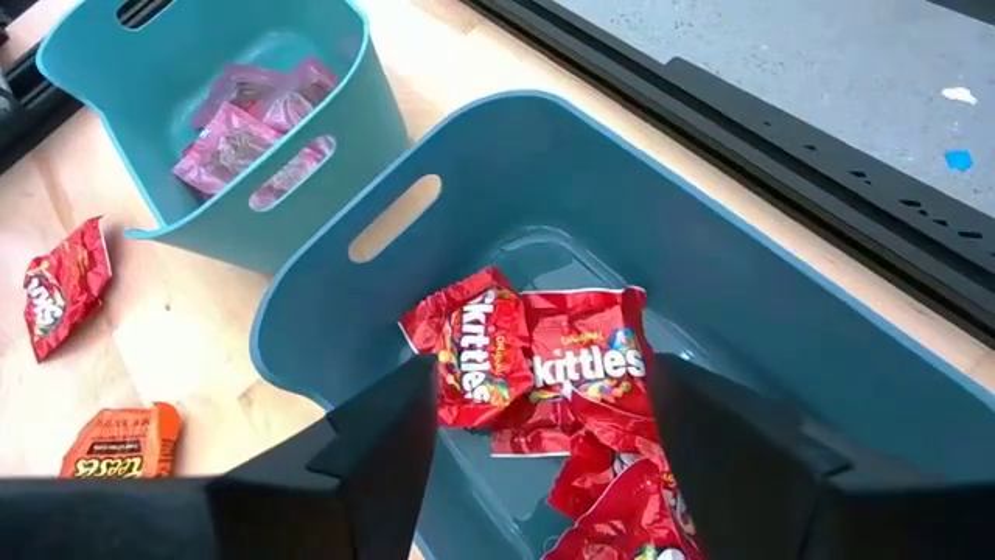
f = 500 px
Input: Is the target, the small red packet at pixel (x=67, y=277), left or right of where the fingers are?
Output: Left
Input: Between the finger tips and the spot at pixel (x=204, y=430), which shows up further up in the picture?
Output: The finger tips
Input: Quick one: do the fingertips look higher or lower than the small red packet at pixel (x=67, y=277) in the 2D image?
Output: Lower
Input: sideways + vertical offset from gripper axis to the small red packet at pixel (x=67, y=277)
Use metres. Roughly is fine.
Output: 0.28 m to the left and 0.05 m down
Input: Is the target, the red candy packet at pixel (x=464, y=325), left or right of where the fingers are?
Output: Left
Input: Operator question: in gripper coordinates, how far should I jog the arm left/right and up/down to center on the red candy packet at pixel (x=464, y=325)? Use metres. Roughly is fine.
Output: 0.03 m to the left and 0.04 m down
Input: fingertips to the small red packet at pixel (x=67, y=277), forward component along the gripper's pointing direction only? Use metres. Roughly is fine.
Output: About 0.19 m
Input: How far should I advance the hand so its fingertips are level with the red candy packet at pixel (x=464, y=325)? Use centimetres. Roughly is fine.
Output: About 10 cm
